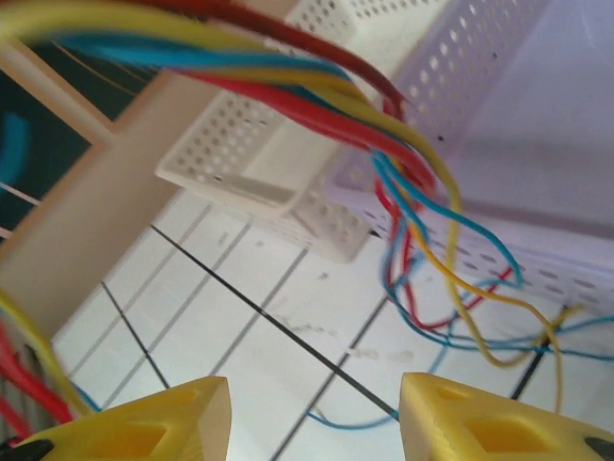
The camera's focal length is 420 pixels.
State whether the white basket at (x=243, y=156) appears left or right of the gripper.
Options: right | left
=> left
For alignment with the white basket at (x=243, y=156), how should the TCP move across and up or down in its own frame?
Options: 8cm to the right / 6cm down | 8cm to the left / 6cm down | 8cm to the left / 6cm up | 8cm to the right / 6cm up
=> 8cm to the left / 6cm down
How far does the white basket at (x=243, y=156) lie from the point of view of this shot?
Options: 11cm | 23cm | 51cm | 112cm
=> 51cm
